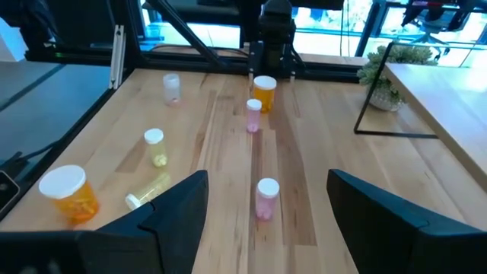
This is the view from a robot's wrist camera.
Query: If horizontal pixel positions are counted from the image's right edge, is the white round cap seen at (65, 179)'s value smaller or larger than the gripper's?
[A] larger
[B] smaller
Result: A
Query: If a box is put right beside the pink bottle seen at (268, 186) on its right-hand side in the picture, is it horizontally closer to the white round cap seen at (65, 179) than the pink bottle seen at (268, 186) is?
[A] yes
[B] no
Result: B
